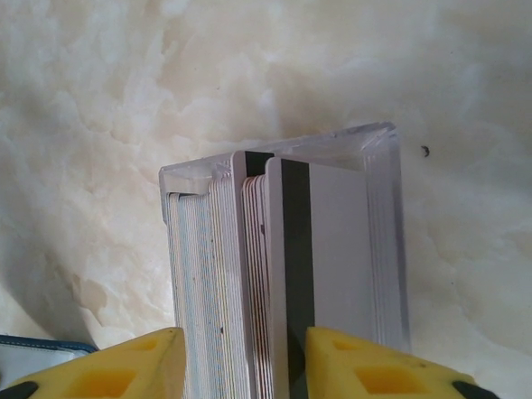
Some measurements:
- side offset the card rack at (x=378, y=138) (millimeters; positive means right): 59
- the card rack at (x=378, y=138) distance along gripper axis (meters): 0.083
